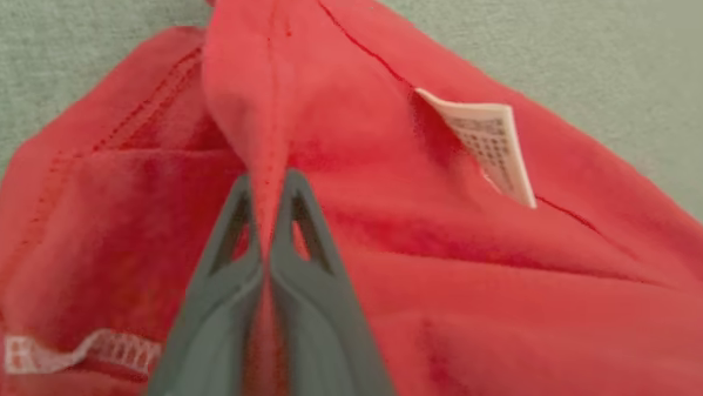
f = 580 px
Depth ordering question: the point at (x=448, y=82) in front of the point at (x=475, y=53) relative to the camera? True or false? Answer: True
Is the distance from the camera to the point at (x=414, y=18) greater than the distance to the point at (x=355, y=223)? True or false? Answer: True
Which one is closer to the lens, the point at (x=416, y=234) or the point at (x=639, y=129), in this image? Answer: The point at (x=416, y=234)
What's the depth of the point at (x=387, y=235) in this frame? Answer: 177 mm
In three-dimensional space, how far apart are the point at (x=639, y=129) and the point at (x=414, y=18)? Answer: 120 mm
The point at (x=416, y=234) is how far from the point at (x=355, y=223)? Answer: 21 mm
